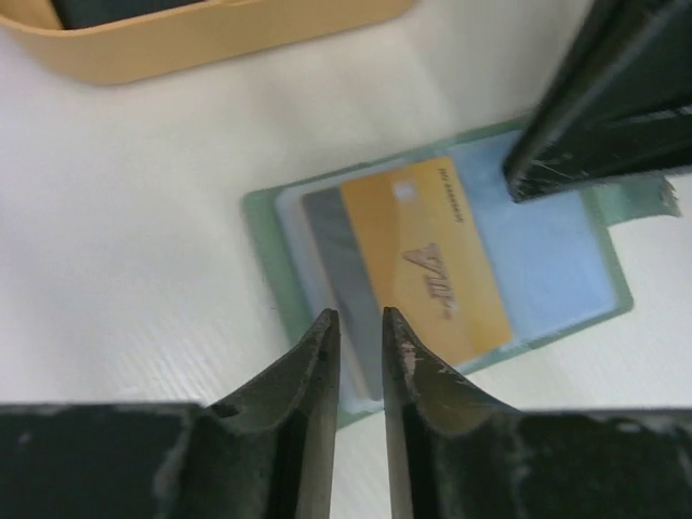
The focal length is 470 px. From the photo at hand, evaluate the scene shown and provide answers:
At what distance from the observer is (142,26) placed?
6.41 inches

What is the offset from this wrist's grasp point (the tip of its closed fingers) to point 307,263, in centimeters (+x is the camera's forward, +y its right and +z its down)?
(3.5, -1.9, -1.8)

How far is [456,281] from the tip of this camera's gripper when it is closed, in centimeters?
6.3

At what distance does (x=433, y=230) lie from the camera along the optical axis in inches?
7.70

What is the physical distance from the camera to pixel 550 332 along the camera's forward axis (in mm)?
206

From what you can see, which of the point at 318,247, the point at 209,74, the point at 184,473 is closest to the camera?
the point at 184,473

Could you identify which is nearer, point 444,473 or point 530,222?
point 444,473

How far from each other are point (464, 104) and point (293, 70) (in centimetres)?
8.1

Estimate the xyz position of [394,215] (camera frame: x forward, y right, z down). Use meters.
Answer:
(0.192, 0.020, -0.018)

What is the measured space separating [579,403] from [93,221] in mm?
226

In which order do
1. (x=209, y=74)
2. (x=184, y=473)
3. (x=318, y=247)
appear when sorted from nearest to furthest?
(x=184, y=473)
(x=318, y=247)
(x=209, y=74)

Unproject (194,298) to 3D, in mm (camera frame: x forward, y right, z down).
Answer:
(194, -62, 16)

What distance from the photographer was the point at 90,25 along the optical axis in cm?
18.8

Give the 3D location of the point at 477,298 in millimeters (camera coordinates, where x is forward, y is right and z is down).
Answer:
(196, 56, 17)

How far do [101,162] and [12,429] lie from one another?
0.187 metres

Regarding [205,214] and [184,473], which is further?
[205,214]

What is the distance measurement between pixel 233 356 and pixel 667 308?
8.14 inches

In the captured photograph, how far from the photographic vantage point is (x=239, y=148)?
20.3cm

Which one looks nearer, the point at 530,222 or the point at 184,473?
the point at 184,473

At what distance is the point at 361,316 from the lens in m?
0.184

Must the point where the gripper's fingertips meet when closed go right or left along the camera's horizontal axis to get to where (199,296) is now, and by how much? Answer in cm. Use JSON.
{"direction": "left", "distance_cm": 6.5}

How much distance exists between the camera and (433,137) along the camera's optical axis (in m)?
0.215

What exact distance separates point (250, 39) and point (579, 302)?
0.602ft

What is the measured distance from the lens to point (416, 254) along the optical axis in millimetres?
192

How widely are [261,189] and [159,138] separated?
0.154 feet

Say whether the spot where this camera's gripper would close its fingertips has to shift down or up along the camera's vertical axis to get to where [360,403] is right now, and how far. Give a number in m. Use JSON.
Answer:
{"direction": "down", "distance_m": 0.037}

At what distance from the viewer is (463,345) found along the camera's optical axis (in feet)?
0.626
